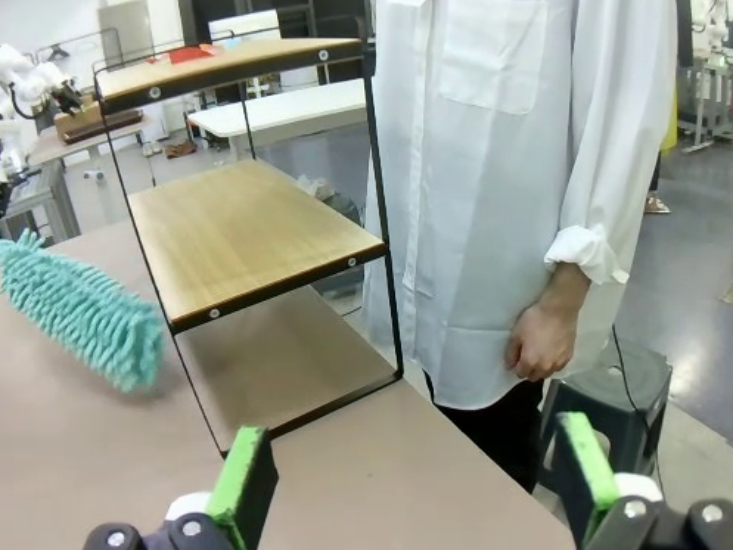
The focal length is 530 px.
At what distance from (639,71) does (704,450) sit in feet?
4.313

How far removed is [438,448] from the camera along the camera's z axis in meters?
0.468

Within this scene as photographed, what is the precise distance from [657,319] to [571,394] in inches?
40.37

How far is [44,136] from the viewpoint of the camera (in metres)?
2.463

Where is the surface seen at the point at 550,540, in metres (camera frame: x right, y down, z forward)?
(0.143, 0.209, 0.364)

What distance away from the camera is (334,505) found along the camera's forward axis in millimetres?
424

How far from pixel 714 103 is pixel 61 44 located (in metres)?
6.445

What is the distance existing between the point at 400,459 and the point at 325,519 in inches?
3.58

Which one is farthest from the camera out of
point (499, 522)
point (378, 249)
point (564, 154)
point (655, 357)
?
point (655, 357)

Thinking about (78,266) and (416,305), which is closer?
(78,266)

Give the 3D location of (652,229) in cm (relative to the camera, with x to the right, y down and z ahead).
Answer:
(153.0, -24.9, 255.6)

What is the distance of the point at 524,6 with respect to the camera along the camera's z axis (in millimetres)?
502

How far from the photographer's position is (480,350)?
70.2cm

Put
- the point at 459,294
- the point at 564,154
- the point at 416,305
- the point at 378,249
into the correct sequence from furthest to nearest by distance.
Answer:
the point at 416,305, the point at 459,294, the point at 564,154, the point at 378,249

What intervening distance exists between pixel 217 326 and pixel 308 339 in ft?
0.448

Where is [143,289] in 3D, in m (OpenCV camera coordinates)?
(-0.358, 0.023, 0.803)

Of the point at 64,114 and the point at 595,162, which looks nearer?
the point at 595,162

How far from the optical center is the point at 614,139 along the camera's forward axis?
511 mm

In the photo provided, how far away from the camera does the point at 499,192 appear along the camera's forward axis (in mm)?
601

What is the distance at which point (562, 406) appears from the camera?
1158mm

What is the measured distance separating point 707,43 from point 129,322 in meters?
4.950

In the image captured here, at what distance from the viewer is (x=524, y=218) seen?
23.85 inches

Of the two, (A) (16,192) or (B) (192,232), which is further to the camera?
(A) (16,192)
